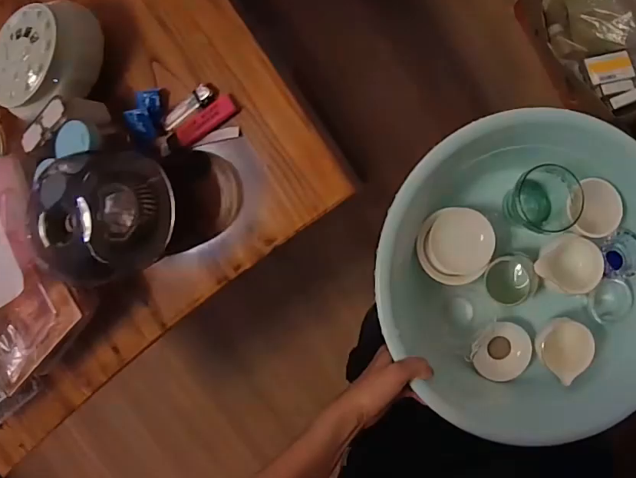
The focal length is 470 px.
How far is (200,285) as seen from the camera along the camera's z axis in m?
0.492

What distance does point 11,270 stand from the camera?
16.07 inches

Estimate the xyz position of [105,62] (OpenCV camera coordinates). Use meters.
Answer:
(-0.256, -0.209, 0.490)

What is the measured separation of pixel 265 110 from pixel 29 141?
0.830ft

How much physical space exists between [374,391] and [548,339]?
23.9cm

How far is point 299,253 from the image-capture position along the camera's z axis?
1.303 m

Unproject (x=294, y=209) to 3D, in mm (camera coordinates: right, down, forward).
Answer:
(-23, -29, 460)

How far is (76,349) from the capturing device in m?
0.530

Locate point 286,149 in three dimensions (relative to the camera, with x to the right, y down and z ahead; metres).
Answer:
(-0.032, -0.086, 0.452)

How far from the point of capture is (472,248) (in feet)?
1.821

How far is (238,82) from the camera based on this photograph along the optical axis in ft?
1.483

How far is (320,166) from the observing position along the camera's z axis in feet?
1.476

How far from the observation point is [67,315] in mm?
434

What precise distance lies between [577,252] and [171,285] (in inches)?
20.58

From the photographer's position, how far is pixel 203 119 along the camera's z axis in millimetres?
456
